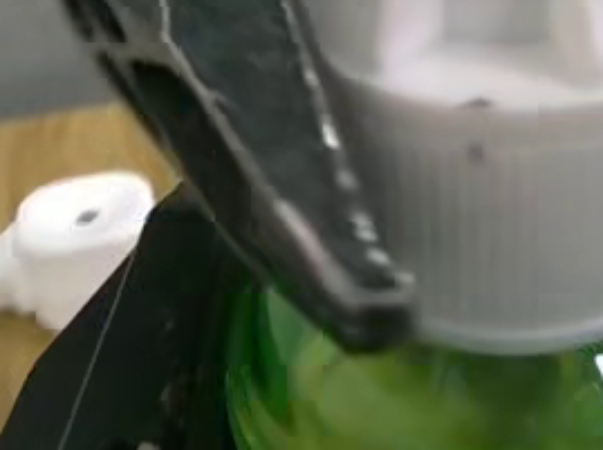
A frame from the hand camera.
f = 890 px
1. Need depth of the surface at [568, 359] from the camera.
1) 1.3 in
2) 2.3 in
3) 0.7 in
2)
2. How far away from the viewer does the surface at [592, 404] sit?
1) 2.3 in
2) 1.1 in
1)
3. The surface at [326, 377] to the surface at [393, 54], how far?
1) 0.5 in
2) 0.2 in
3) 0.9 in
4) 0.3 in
3)
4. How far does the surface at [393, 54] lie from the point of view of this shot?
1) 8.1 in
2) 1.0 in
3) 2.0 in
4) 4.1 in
3)
